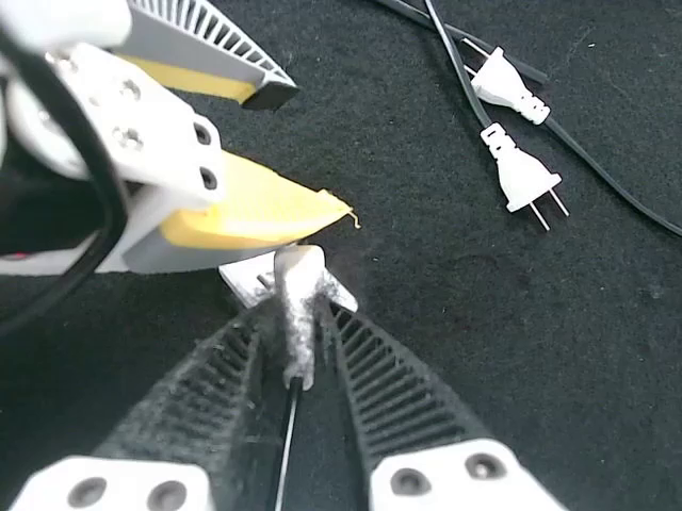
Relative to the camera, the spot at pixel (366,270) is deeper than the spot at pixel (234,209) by 9.5 cm.
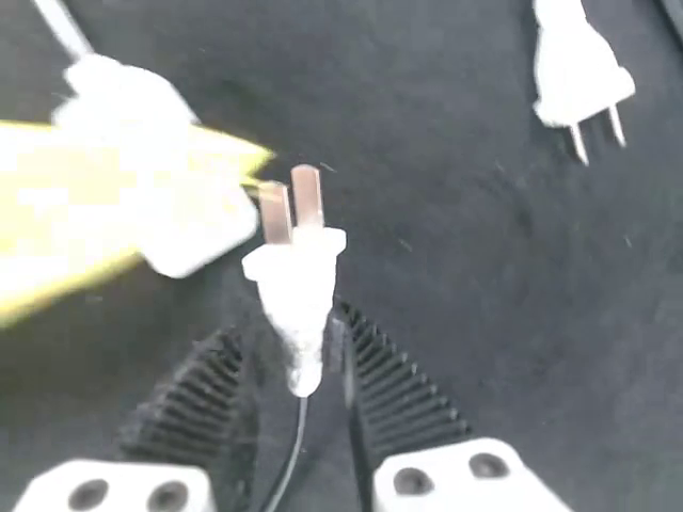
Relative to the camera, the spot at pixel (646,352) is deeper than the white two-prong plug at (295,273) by 7.9 cm.
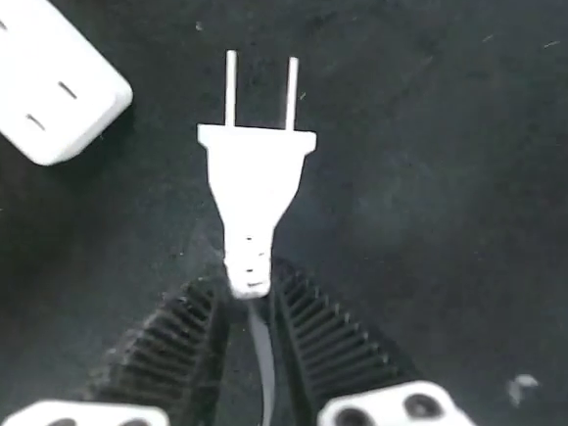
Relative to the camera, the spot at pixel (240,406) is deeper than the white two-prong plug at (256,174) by 6.8 cm.
